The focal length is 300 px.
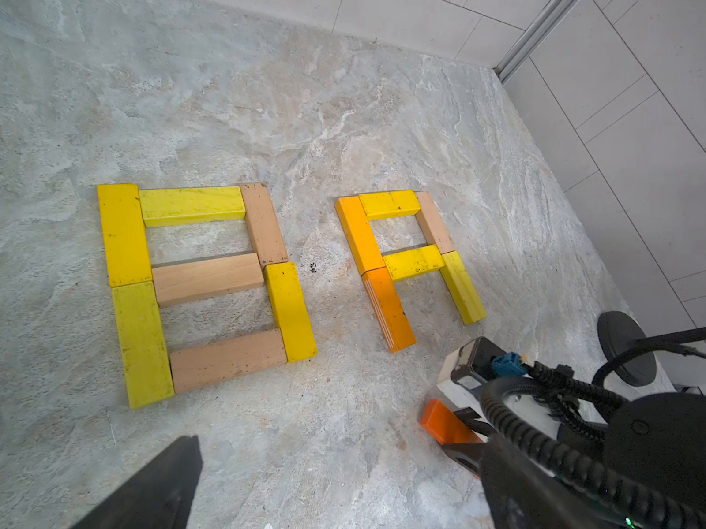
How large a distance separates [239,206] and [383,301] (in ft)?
0.576

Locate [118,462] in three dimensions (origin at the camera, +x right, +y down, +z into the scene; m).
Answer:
(-0.161, 0.127, 0.191)

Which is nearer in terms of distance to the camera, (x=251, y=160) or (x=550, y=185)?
(x=251, y=160)

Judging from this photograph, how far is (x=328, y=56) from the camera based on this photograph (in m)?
0.473

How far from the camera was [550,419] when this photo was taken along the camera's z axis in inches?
8.54

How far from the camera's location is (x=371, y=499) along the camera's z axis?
0.251m

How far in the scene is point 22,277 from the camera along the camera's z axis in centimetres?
20.9

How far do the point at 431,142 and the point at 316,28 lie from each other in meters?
0.252

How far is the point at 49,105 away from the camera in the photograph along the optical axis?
0.881ft

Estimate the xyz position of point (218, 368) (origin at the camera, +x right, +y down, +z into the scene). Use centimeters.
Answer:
(-10.7, 7.8, 22.9)

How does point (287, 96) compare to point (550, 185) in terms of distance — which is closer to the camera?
point (287, 96)

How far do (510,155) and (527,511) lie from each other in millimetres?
630

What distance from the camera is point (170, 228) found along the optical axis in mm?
271

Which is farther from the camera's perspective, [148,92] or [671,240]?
[671,240]

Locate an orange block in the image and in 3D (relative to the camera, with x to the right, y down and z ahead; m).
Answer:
(442, 421), at (0.087, 0.145, 0.289)

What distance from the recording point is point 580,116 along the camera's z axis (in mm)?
650

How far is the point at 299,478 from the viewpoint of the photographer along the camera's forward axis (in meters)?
0.233

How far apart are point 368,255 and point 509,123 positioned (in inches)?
20.23

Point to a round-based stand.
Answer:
(625, 348)
